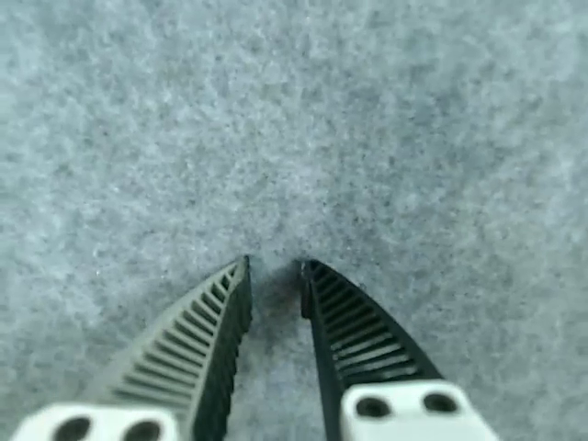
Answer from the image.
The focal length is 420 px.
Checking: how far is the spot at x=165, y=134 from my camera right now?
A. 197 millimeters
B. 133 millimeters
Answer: B
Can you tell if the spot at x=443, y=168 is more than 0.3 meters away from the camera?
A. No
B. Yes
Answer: A
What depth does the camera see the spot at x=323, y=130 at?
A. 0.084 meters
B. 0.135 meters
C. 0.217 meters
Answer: B
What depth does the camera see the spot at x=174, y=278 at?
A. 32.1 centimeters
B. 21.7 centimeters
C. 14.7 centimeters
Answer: C
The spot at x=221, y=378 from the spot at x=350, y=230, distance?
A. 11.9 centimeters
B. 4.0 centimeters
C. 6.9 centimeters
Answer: C
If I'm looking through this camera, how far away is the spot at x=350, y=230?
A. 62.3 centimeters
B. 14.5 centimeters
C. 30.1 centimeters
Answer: B
